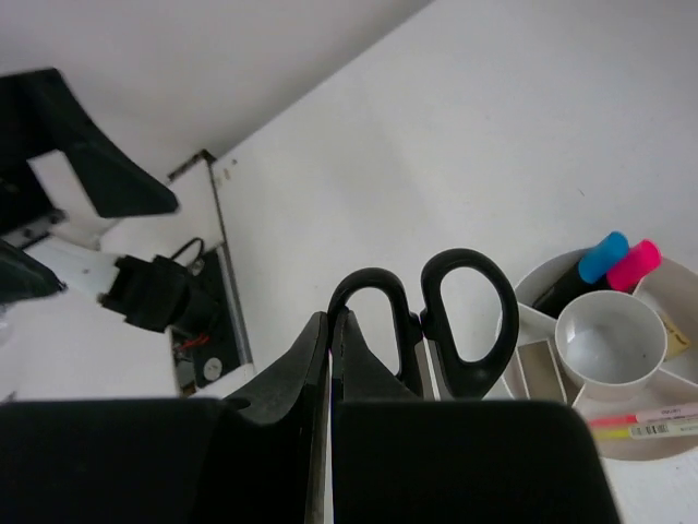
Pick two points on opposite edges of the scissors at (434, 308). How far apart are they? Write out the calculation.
Real size ≈ 4.5 cm
Edge pixels: (399, 358), (476, 251)
Size in the image = sqrt((476 - 399)^2 + (358 - 251)^2) = 132 px
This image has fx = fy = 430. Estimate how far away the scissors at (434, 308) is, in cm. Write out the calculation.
Distance = focal length * real size / size in the image = 430 * 4.5 / 132 = 14.7 cm
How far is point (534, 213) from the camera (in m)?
0.45
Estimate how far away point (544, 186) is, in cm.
45.2
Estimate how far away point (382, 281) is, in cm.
14.5
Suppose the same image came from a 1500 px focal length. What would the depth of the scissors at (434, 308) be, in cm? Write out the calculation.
Distance = focal length * real size / size in the image = 1500 * 4.5 / 132 = 51.1 cm
